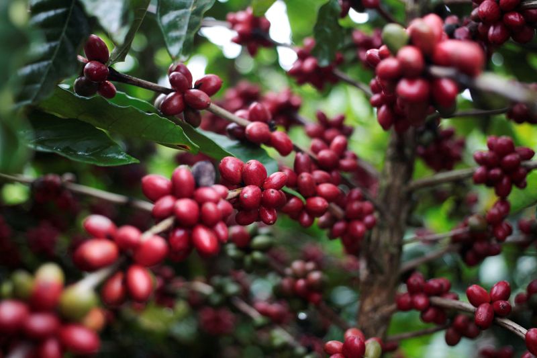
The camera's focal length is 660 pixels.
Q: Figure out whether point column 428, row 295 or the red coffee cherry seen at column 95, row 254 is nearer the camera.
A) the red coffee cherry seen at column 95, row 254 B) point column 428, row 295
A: A)
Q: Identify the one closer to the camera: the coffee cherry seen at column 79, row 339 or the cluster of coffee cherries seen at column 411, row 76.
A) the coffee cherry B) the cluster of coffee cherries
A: A)
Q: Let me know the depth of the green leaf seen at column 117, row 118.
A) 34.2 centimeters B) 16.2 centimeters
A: A)
